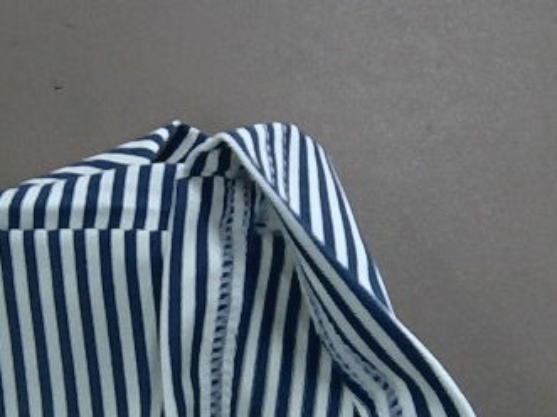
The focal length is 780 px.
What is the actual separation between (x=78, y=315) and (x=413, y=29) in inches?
5.08

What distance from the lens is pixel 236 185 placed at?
0.647ft

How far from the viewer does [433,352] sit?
0.668 feet

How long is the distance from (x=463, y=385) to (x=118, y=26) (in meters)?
0.14

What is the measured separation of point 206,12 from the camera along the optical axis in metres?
0.24

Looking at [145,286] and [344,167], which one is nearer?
[145,286]

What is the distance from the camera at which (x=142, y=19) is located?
0.24m

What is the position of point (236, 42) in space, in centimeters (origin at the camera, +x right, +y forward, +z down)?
(-1.3, 23.6, -5.0)

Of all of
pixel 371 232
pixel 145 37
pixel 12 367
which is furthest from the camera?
pixel 145 37

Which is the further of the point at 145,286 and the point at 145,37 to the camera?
the point at 145,37

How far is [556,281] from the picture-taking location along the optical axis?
211 mm

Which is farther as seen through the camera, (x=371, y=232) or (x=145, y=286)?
(x=371, y=232)

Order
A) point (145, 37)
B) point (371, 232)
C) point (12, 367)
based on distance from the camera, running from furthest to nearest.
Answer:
point (145, 37), point (371, 232), point (12, 367)

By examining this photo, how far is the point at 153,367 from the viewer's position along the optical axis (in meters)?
0.19

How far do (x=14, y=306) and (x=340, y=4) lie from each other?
13.1 centimetres

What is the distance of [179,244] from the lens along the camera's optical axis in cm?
19.2

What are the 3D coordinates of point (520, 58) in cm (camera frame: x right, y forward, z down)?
(6.9, 23.5, -4.3)

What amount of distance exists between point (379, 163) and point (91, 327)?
0.300 ft

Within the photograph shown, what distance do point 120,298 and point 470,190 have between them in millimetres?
100

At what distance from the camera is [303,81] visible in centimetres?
23.1

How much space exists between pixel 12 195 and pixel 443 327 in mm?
116

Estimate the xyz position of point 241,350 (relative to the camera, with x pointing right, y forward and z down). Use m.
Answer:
(-0.009, 0.187, 0.034)

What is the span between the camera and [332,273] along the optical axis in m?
0.18
